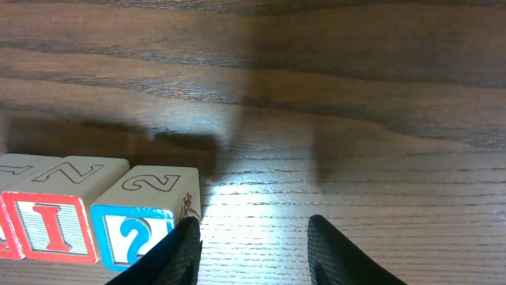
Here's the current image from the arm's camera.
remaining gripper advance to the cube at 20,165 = 19mm
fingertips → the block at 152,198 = 38mm
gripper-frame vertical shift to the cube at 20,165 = 18mm up
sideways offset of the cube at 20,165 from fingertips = 95mm left
